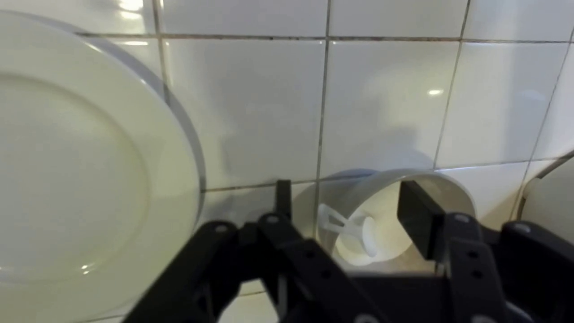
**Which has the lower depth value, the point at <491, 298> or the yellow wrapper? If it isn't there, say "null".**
null

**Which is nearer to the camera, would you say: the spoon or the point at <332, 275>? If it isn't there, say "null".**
The point at <332, 275>

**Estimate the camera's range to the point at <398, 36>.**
24.4 cm

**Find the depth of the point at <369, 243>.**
28.6 cm

